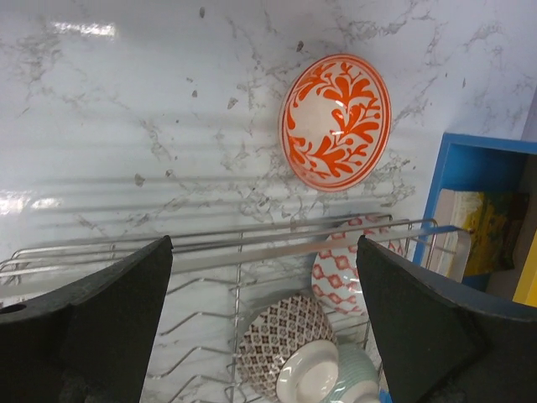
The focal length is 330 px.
[request] Based on this wrist cam shot, is the bowl at column 288, row 361 left of where the TCP is now?
(A) Yes
(B) No
[reply] (B) No
[request] Would the hand remain short of the dish rack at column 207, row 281 following a 0.036 m forward move along its axis?
(A) No
(B) Yes
[reply] (B) Yes
[request] Find the left/right offset of the dish rack relative to the tips of the gripper.
(A) 0.057 m right
(B) 0.057 m left
[reply] (B) 0.057 m left
